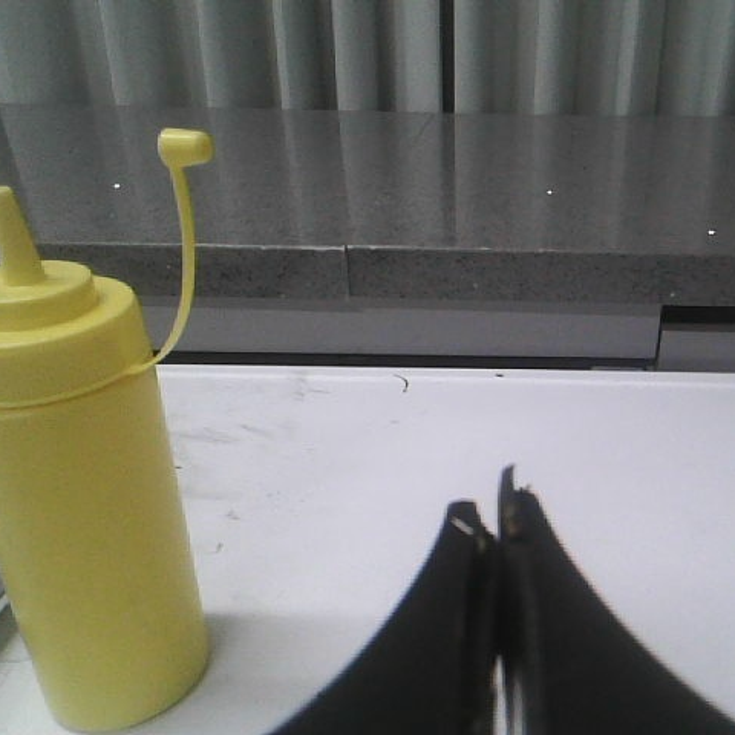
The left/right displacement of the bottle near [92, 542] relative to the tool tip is 13cm left.
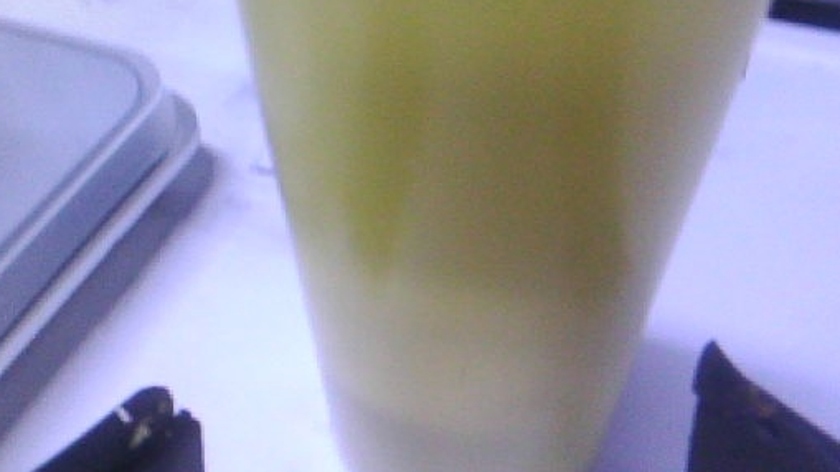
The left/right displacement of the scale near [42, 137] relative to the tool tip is 10cm left.
